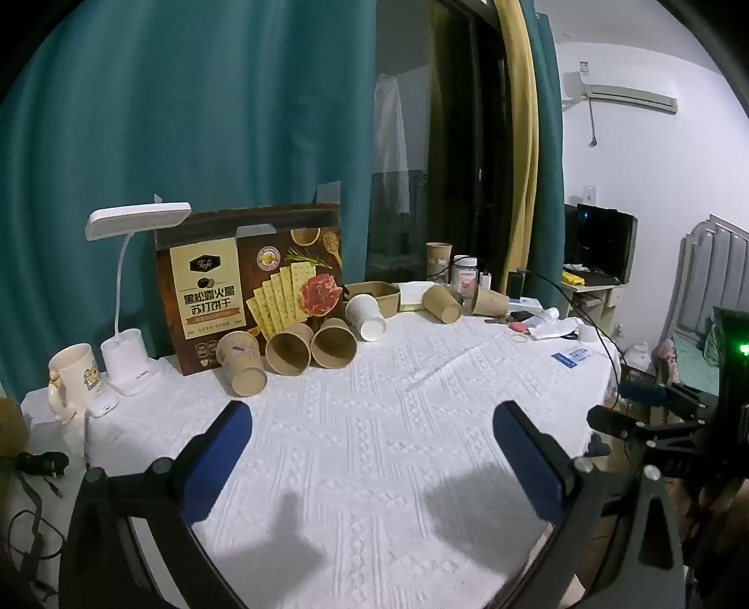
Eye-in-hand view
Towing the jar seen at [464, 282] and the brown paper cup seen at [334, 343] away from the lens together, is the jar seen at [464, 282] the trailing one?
no

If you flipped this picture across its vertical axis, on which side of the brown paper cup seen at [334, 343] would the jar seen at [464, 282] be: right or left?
left

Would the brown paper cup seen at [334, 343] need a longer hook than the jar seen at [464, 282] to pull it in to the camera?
no

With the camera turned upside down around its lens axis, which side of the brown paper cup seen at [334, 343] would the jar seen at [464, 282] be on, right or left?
left

